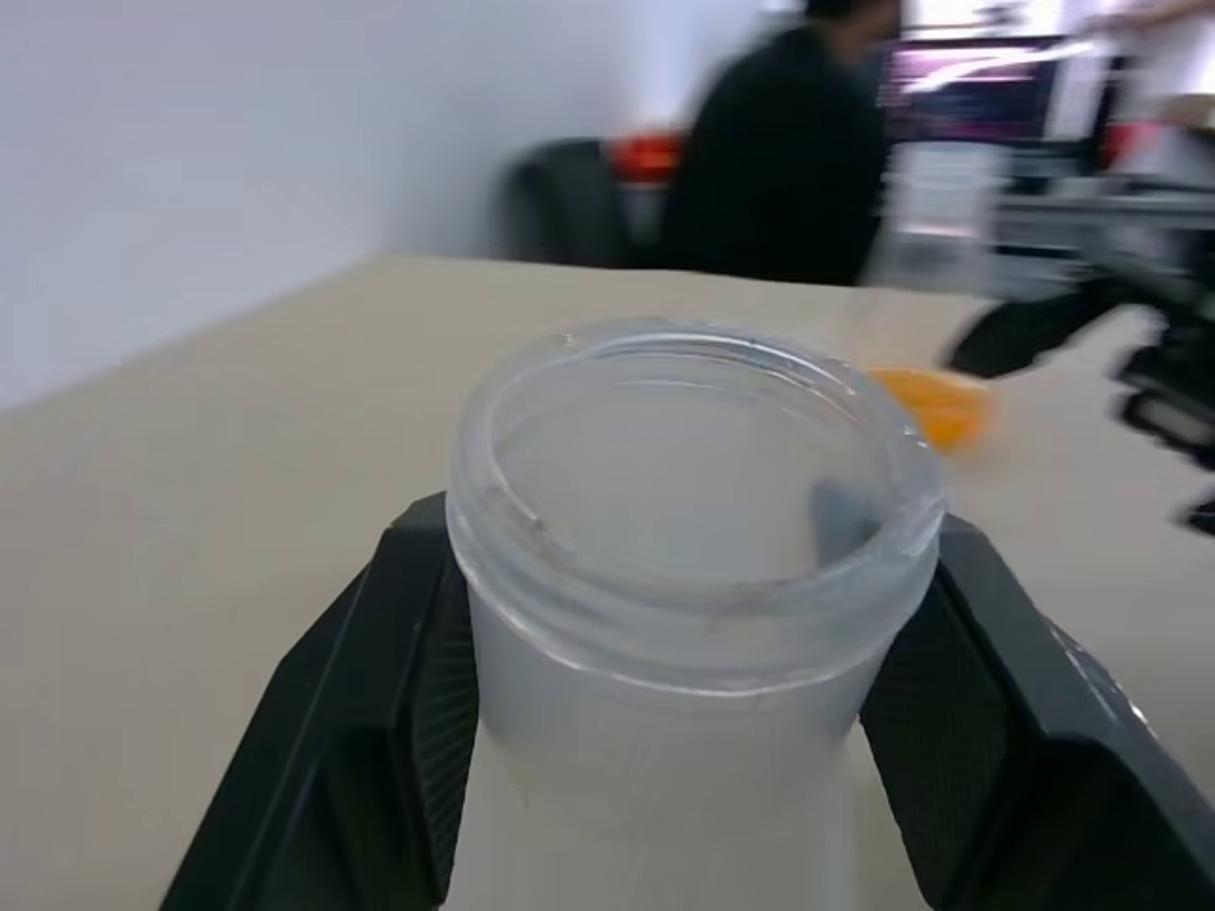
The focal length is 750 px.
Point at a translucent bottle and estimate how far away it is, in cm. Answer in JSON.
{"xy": [697, 682], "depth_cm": 5.9}
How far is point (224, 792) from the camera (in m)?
0.06
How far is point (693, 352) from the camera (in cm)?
8.4
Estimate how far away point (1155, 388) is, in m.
0.22
